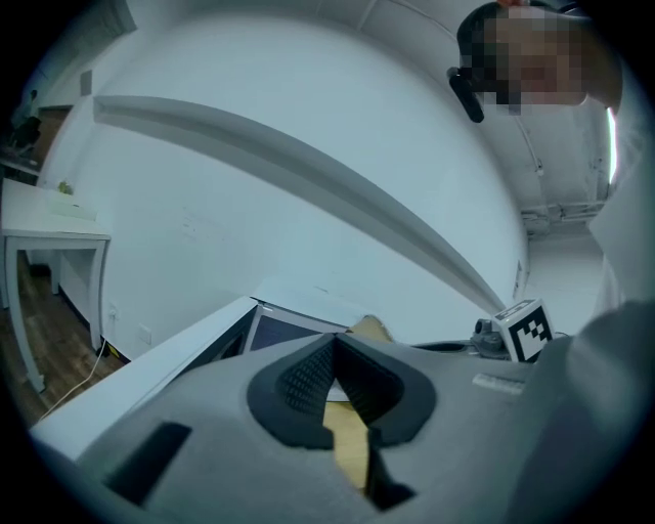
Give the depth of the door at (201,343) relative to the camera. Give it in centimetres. 10.7 cm
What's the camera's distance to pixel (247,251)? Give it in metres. 0.634 m
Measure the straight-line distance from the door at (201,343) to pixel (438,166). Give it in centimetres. 111.4 cm
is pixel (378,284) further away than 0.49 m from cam yes
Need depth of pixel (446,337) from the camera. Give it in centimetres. 104.8 cm
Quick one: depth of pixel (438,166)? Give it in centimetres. 68.3 cm
